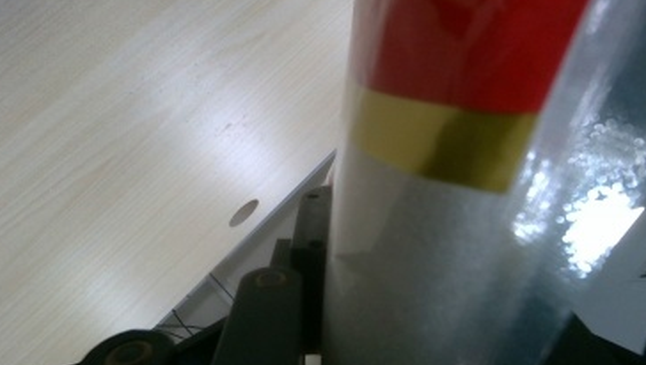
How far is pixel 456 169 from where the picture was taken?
57 mm

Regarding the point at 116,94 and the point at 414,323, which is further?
the point at 116,94

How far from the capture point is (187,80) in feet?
0.92

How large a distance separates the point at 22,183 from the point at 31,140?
33mm

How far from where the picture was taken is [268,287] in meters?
0.07

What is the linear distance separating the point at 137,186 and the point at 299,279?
0.30 metres

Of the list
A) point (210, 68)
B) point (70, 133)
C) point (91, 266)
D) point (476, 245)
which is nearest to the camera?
point (476, 245)

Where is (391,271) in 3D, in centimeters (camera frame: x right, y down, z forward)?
(1.1, 1.5, 6.4)

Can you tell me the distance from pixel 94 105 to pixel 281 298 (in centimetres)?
21.6

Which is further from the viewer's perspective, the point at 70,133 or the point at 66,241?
the point at 66,241

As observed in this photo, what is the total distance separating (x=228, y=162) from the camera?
438mm

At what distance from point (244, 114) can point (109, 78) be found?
16.5cm

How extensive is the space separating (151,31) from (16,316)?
27.5cm

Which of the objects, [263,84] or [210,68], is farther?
[263,84]

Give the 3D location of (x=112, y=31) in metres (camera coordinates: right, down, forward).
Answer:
(-0.110, -0.079, 0.206)

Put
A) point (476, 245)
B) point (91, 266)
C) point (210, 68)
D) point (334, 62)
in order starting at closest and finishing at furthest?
point (476, 245)
point (210, 68)
point (91, 266)
point (334, 62)

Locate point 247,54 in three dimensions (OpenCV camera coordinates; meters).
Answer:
(-0.061, -0.104, 0.316)

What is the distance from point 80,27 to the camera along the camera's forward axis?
0.628ft

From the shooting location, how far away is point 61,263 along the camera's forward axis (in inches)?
12.71

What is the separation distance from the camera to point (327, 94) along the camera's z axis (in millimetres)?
525

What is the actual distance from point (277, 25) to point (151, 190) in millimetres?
183

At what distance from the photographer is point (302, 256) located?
0.286 ft

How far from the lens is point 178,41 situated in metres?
0.25
